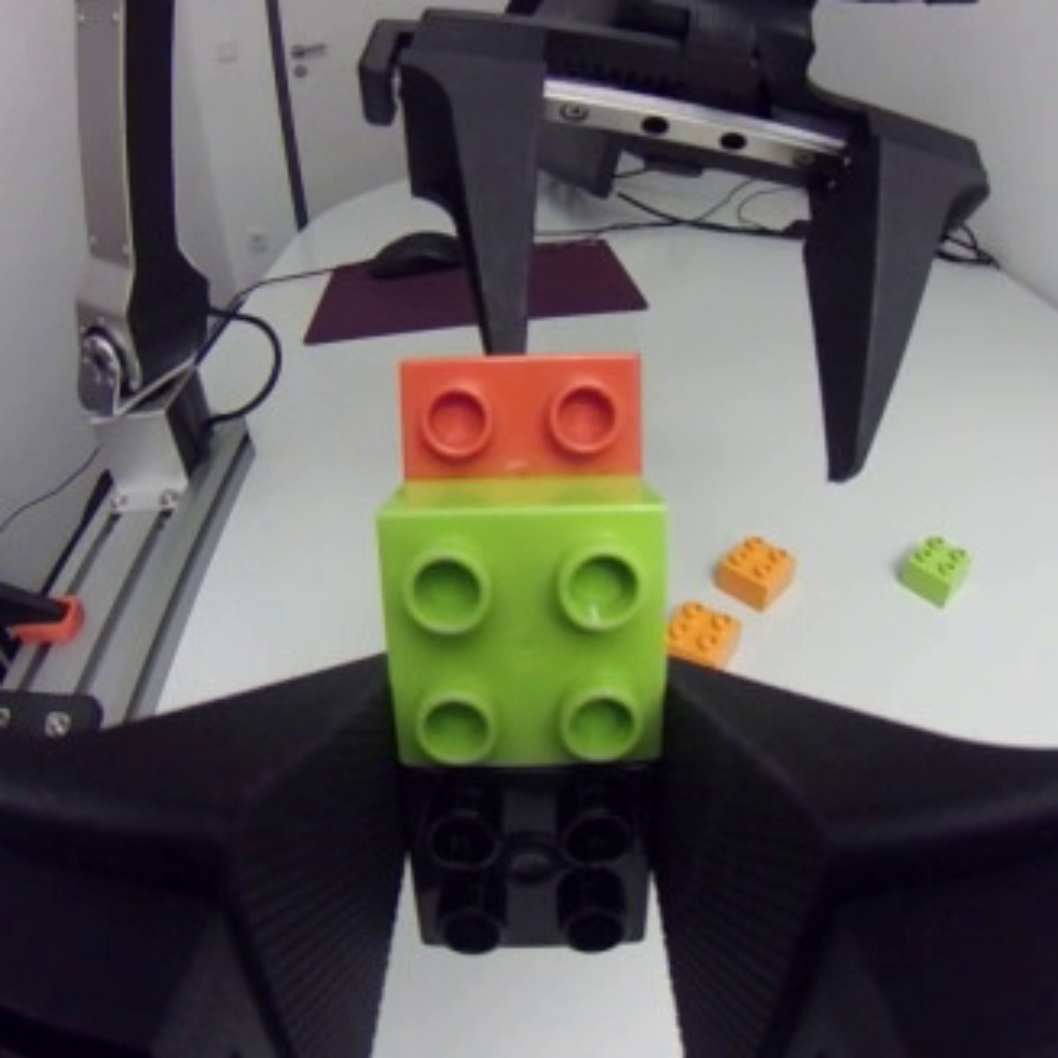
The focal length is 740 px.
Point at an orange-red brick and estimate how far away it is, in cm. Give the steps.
Location: (519, 422)
Endpoints: (399, 420), (638, 414)
Apparent size = sqrt((638 - 399)^2 + (420 - 414)^2) = 239 px
Actual size ≈ 3.2 cm
Distance from the camera = focal length * actual size / apparent size = 740 * 3.2 / 239 = 9.9 cm
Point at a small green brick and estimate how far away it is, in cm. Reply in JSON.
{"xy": [930, 567], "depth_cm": 37.1}
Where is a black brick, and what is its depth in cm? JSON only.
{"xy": [519, 849], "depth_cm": 8.8}
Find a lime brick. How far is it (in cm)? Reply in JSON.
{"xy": [519, 626], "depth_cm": 8.5}
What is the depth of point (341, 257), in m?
0.948
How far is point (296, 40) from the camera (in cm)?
232.4
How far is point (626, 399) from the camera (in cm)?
9.8
